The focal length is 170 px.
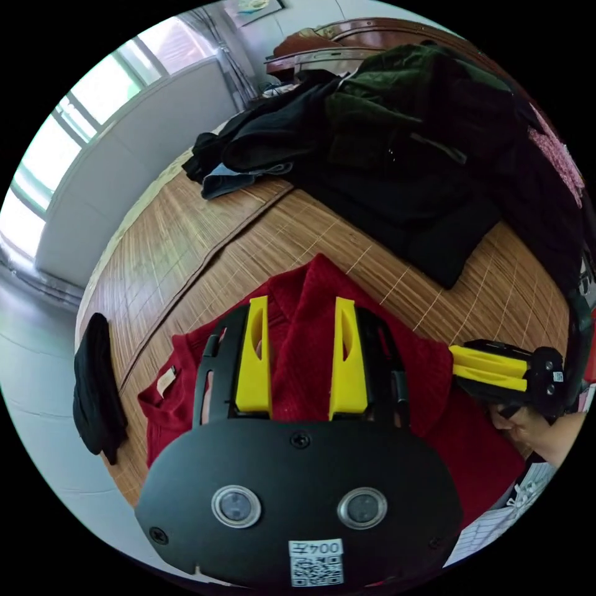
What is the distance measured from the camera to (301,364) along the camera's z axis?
0.157m

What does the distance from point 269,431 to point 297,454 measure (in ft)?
0.038

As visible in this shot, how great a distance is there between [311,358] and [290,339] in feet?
0.088

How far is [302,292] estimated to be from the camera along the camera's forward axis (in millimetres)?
176

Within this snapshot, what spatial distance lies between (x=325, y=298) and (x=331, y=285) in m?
0.016

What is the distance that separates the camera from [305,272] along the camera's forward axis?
0.618 feet

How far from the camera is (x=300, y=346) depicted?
162 mm

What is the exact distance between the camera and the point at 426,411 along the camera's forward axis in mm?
125

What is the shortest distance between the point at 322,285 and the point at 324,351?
6.5cm

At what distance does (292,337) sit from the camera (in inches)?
6.52

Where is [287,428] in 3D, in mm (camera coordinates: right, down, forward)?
(-5, 41, 48)

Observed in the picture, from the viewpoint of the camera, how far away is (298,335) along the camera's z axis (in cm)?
16.6

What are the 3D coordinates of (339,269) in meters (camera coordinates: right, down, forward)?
(0.041, -0.037, 0.190)

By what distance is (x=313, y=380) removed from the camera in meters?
0.152

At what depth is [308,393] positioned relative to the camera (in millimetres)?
149

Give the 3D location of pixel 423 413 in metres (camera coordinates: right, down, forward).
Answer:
(0.118, 0.107, 0.126)

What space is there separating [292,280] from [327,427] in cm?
15.3
